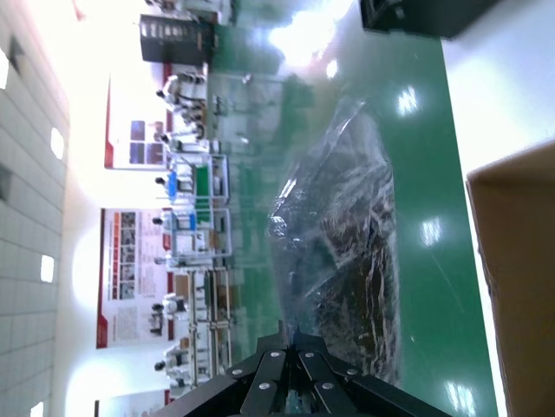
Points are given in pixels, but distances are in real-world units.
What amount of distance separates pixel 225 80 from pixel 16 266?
4.880 m

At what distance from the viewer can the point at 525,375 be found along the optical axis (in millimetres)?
306

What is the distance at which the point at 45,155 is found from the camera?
20.618 feet

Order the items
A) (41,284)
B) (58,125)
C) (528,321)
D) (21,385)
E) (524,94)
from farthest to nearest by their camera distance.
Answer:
(58,125) → (41,284) → (21,385) → (524,94) → (528,321)

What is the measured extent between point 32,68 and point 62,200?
8.313 feet

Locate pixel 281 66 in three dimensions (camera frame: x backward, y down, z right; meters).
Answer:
(-3.611, -1.492, 0.066)

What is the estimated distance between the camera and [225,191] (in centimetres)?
681.7

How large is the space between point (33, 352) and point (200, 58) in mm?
6591

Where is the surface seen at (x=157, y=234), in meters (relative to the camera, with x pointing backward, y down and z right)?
(-7.359, 0.587, -2.550)

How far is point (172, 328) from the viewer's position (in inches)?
280.90

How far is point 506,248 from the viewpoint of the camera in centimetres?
33.0

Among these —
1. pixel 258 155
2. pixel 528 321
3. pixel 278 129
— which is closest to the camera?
pixel 528 321

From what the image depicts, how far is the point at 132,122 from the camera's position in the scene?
7537 millimetres

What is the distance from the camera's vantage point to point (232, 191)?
21.617ft

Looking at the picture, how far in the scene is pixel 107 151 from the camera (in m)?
7.314

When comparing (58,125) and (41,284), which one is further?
(58,125)

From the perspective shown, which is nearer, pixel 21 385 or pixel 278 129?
pixel 278 129

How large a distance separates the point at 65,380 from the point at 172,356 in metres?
2.125

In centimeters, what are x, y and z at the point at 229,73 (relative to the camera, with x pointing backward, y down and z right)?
(-648.3, -254.6, -87.6)

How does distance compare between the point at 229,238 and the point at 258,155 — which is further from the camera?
the point at 229,238

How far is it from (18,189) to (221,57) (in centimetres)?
460.7

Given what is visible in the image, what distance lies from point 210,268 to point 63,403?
371.9 cm

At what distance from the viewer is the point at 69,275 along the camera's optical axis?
678.1cm
